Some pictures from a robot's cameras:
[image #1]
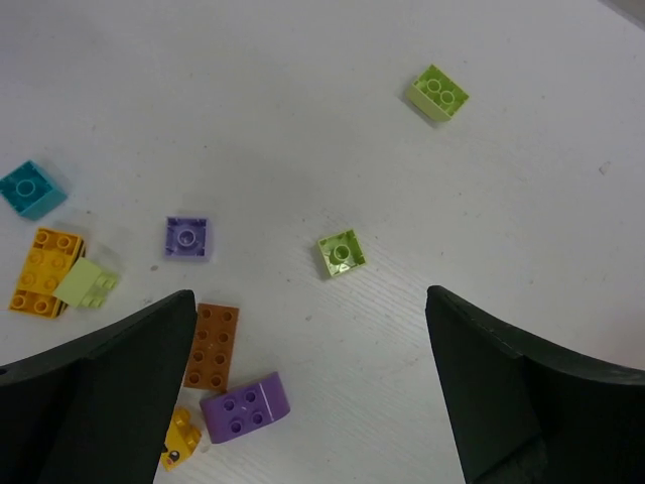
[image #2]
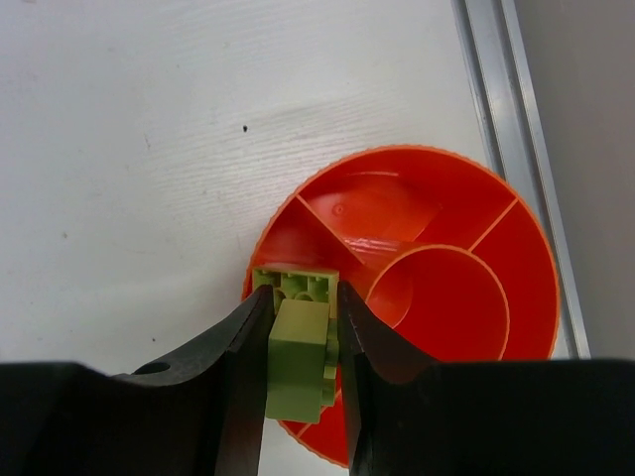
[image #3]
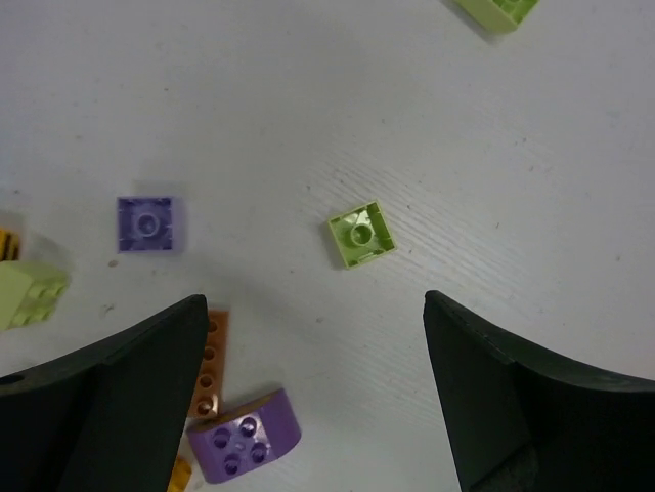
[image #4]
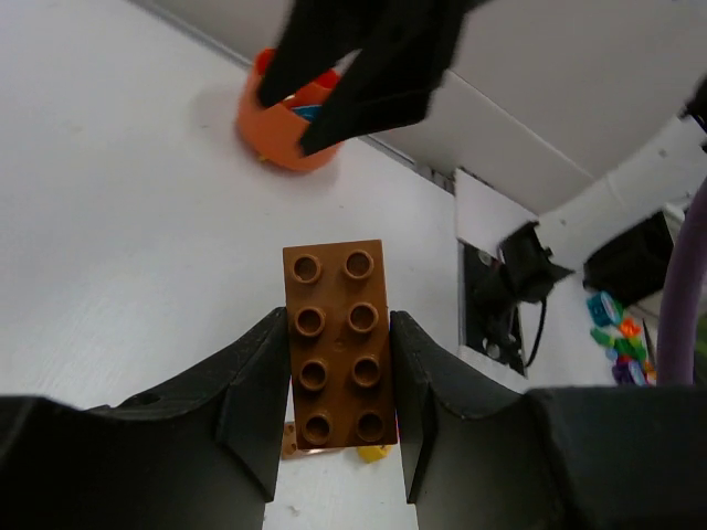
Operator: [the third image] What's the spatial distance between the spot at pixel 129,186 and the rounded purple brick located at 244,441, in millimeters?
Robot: 164 millimeters
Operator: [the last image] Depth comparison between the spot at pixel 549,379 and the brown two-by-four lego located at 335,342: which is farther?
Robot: The spot at pixel 549,379
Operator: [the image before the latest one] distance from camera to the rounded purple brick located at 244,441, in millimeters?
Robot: 226 millimeters
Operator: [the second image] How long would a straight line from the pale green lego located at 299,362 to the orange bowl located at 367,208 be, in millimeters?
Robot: 141 millimeters
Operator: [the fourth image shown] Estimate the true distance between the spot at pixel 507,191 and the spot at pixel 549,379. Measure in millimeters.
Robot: 390 millimeters
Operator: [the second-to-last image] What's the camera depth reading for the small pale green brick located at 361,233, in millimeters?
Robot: 233 millimeters
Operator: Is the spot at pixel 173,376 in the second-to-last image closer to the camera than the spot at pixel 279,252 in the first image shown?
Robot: Yes
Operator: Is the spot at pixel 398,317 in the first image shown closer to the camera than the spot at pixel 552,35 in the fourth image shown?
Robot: Yes
